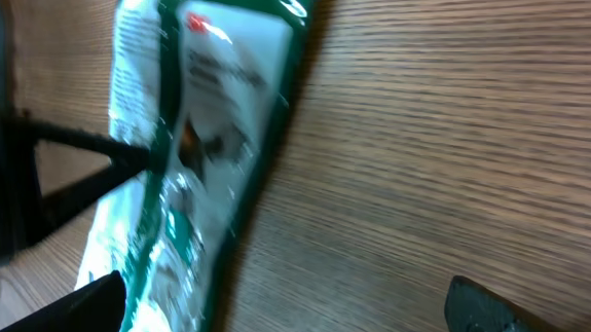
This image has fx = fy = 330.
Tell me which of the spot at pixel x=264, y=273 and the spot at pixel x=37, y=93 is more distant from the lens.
The spot at pixel x=37, y=93 is further away.

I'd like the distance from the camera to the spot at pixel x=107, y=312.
I'd estimate 8.4 centimeters.

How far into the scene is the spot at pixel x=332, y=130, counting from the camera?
Its depth is about 14.2 centimeters.

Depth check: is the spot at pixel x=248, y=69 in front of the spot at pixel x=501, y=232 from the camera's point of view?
No

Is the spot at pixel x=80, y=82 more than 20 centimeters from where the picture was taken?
Yes

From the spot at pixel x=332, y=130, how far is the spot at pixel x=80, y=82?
Just about 23.1 centimeters.

